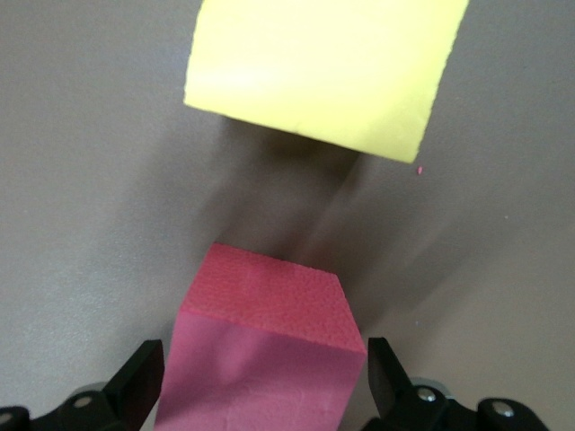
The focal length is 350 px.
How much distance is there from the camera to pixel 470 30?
0.442 feet

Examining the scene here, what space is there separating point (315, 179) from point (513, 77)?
0.295 ft

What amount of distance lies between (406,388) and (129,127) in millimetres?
140

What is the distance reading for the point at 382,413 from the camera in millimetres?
117

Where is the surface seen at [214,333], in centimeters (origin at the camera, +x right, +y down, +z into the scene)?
(-2.3, 3.6, 10.6)

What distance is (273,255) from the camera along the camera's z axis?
159mm

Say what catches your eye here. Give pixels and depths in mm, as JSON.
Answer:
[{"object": "red block", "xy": [269, 349], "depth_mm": 108}]

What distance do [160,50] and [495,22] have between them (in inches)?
5.17

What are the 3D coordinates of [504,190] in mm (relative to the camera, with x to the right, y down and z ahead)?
(95, -12, 153)

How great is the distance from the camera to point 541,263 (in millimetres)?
162

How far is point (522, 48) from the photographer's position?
137mm

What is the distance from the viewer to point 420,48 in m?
0.084

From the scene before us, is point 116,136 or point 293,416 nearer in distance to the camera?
point 293,416

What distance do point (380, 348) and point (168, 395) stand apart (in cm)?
7.5

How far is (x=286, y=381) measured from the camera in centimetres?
11.1

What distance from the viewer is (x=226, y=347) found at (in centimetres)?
10.7

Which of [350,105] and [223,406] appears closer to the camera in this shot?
[350,105]

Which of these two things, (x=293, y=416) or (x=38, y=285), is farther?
(x=38, y=285)
